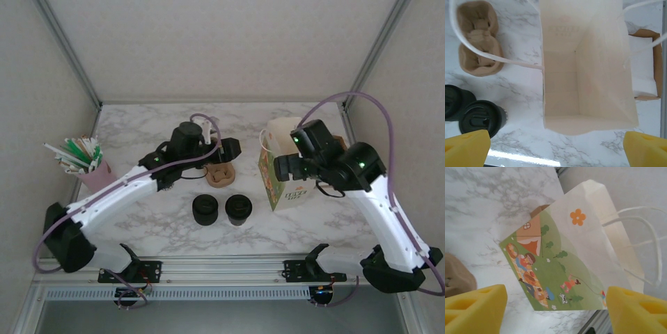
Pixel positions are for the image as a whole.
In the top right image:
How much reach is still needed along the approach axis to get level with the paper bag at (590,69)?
It's 23.2 cm.
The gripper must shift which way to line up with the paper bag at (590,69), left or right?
Looks like right.
